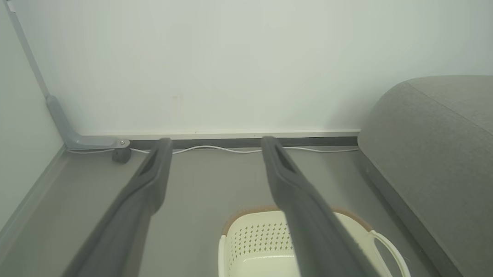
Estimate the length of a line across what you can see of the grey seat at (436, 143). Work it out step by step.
True size ≈ 42.2 cm
Edge pixels: (436, 76), (436, 266)
Size in the image = 266 - 76 = 190 px
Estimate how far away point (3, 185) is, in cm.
47.7
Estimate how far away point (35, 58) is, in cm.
57.8
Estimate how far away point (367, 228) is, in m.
0.405
